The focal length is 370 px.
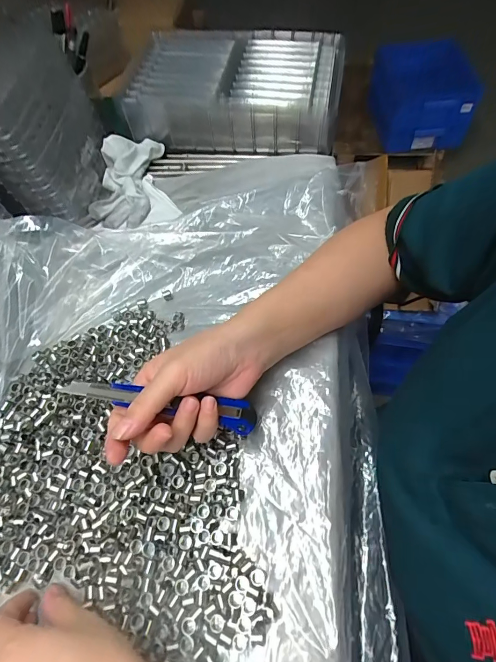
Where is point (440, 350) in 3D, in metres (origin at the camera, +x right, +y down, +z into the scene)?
(0.142, 0.015, 0.275)

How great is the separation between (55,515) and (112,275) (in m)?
0.240

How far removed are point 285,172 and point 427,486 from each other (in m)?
0.379

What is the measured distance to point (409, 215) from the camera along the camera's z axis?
316 millimetres

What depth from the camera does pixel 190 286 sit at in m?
0.415

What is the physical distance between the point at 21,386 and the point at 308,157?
1.391ft

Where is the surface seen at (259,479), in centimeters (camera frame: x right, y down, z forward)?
(1.0, 12.2, 30.7)

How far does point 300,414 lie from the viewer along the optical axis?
330 mm

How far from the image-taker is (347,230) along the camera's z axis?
36.1 cm

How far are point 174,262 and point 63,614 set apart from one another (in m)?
0.321

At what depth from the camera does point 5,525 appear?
0.993 ft

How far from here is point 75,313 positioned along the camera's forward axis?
0.405 metres

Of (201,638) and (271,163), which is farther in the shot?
(271,163)

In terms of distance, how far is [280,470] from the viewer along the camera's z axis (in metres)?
0.308

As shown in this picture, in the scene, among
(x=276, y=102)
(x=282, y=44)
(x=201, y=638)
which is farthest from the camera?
(x=282, y=44)

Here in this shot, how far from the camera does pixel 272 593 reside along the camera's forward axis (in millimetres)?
269

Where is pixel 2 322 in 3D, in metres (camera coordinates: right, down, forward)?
(-0.237, -0.008, 0.361)

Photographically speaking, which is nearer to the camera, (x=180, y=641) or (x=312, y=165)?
(x=180, y=641)

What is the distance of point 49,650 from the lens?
0.214 metres

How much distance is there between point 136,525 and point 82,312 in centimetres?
22.6

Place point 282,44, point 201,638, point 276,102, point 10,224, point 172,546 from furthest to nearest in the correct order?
point 282,44, point 276,102, point 10,224, point 172,546, point 201,638
